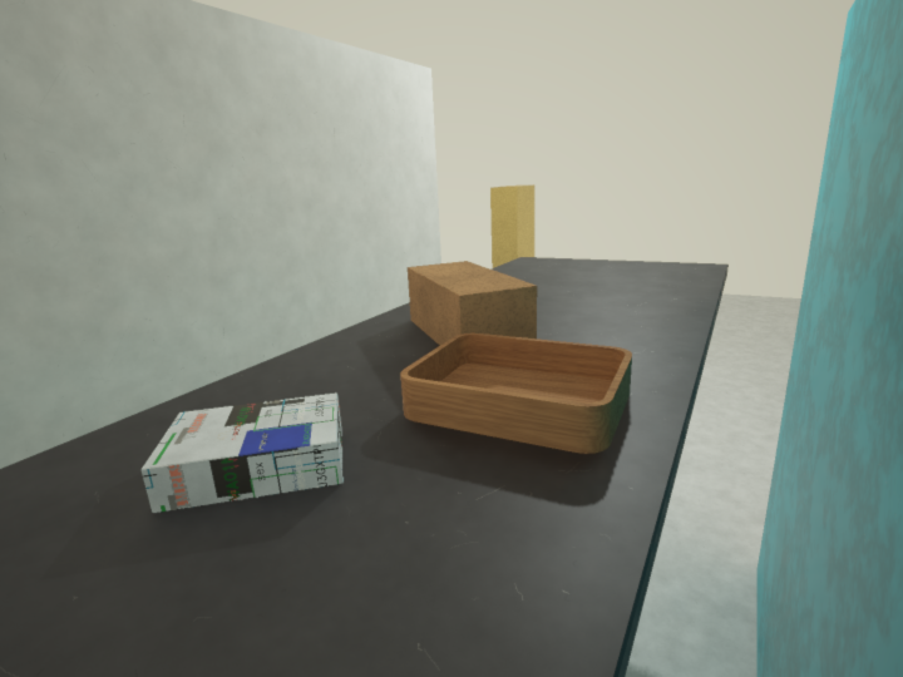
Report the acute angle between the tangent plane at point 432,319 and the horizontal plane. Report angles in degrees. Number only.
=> 90
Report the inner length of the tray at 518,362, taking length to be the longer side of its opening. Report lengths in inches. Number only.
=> 8.1
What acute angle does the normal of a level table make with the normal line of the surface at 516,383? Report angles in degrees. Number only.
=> 0
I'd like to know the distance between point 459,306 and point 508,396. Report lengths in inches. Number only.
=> 8.5
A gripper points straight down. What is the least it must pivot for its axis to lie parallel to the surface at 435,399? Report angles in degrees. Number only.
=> 0
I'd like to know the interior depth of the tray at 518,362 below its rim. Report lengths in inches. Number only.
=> 1.6
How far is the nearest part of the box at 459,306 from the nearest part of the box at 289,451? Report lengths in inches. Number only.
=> 8.4
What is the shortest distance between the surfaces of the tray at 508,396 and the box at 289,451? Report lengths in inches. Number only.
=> 2.7
